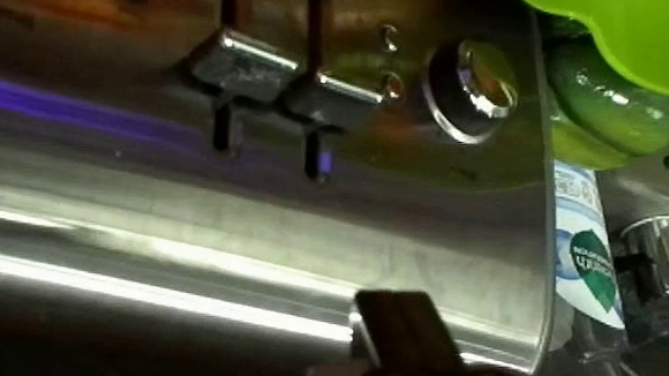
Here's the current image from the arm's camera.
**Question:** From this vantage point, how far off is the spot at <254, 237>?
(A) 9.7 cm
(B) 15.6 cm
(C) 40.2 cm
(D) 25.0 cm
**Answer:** (D) 25.0 cm

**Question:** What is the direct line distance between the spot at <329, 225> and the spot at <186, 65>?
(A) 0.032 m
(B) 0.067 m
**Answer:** (B) 0.067 m

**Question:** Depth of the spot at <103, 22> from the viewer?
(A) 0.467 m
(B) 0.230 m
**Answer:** (B) 0.230 m

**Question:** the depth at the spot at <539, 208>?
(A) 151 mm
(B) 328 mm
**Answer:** (B) 328 mm

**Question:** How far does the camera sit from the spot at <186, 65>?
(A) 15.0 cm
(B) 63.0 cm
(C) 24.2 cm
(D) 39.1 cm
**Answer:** (C) 24.2 cm

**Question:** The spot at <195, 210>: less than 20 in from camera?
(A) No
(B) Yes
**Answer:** (B) Yes

